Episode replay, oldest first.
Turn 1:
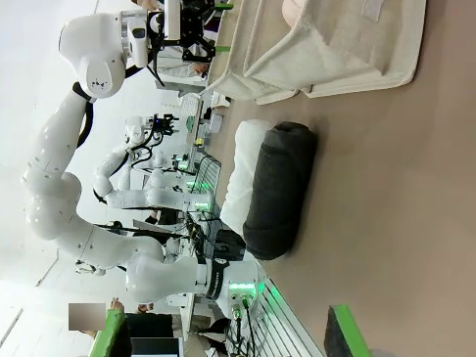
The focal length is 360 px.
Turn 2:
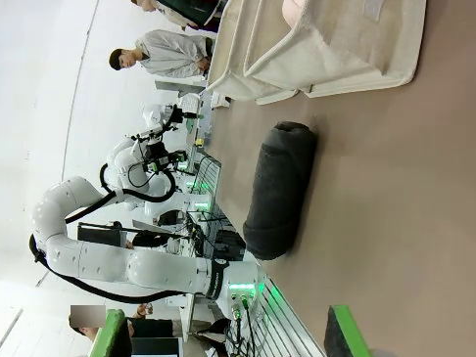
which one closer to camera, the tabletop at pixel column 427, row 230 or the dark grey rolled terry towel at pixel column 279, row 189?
tabletop

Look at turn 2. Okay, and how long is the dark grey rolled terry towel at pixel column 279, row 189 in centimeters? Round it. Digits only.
21

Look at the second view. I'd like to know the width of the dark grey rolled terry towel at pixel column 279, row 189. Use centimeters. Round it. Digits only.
8

